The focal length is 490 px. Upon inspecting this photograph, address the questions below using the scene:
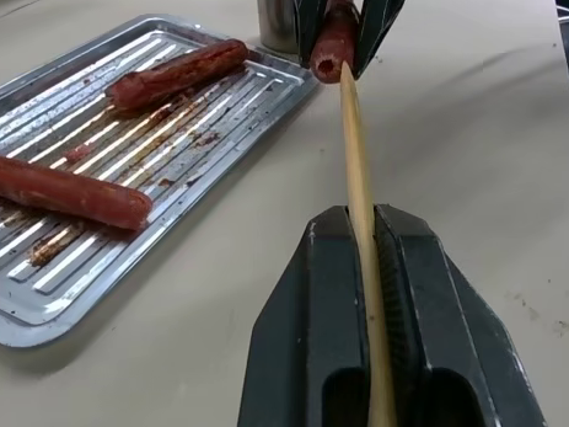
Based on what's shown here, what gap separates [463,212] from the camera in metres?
0.22

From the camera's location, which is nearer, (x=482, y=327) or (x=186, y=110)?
(x=482, y=327)

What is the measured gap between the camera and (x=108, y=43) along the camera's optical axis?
324 millimetres

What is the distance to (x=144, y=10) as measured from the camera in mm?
388

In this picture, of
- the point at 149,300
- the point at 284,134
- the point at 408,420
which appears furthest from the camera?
the point at 284,134

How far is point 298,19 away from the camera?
0.563 feet

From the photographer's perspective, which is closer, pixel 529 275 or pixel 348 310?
pixel 348 310

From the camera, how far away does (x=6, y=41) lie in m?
0.34

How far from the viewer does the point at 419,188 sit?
0.23 meters

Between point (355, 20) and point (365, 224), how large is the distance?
0.366 ft

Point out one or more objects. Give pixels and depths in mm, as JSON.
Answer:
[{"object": "thin pale wooden skewer", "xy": [359, 203], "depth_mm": 102}]

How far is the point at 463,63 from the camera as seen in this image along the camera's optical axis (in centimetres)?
33.2

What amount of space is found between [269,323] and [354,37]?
0.427 ft

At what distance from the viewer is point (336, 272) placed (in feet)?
0.23

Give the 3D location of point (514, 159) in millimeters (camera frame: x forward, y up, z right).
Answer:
(247, 29, 123)

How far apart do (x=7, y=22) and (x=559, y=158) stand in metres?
0.39

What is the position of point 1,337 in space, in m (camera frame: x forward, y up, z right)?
(0.164, -0.040, -0.092)

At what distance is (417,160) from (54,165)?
17.8 centimetres
